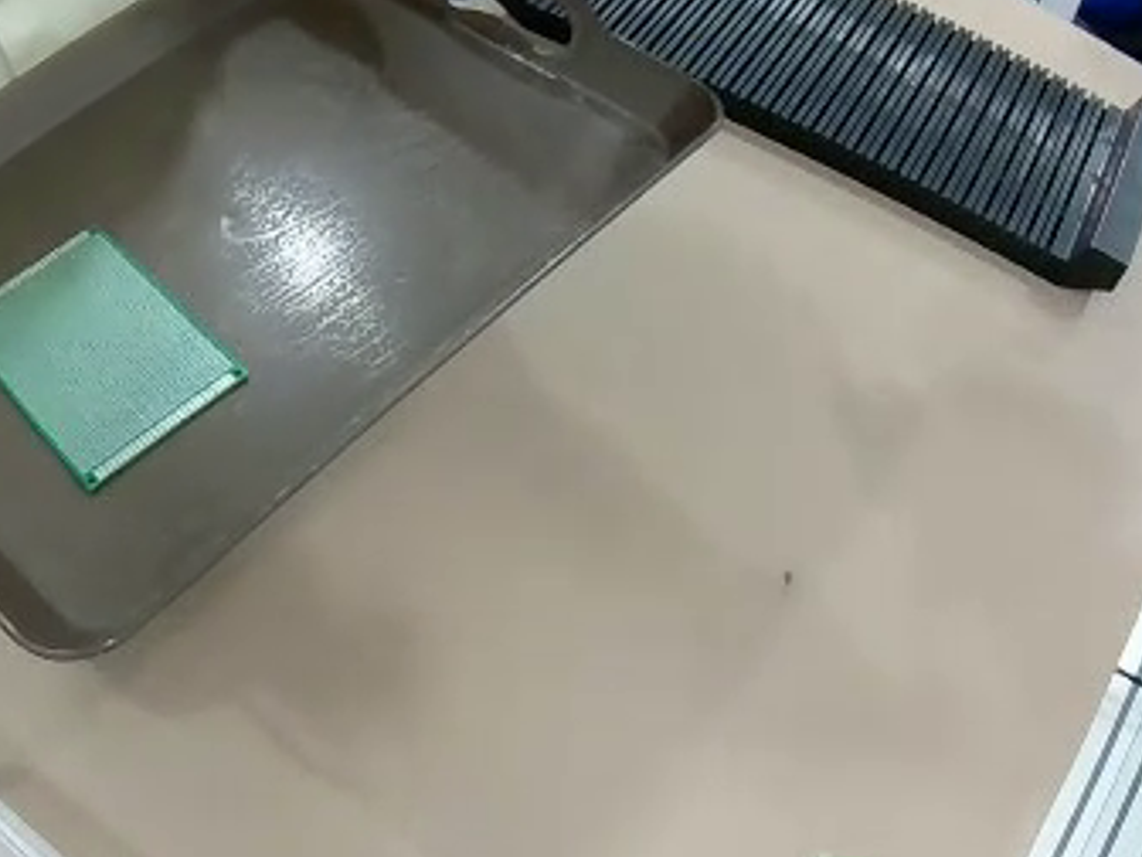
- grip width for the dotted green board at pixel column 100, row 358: 3 inches
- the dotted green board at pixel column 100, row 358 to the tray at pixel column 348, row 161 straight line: 6 inches
